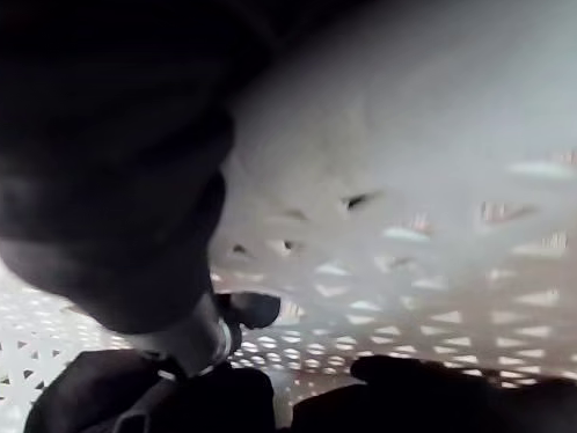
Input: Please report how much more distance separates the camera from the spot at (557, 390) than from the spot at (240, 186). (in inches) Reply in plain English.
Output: Estimated 1.3 inches.
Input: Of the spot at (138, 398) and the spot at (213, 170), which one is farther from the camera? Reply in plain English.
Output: It would be the spot at (138, 398).
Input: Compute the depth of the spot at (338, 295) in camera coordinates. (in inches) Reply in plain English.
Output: It's roughly 3.9 inches from the lens.
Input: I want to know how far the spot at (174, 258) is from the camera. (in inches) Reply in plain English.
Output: 2.6 inches, roughly.
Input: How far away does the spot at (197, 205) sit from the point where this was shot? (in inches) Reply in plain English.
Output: 2.5 inches.
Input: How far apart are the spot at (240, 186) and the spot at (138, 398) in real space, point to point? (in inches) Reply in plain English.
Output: Best guess: 5.0 inches.
